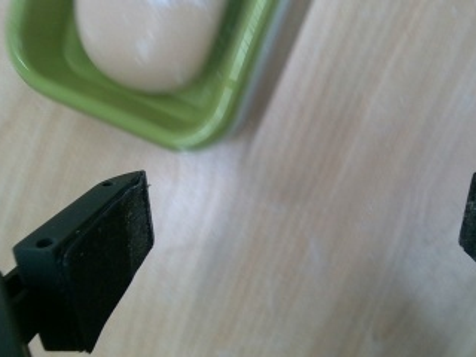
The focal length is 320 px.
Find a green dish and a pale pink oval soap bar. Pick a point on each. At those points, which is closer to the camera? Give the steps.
Green dish: pixel (183, 118), depth ≈ 13.4 cm
Pale pink oval soap bar: pixel (148, 37), depth ≈ 11.3 cm
Depths: 11.3 < 13.4
Answer: pale pink oval soap bar
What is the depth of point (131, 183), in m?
0.087
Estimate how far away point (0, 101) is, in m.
0.161
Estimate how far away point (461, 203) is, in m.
0.154
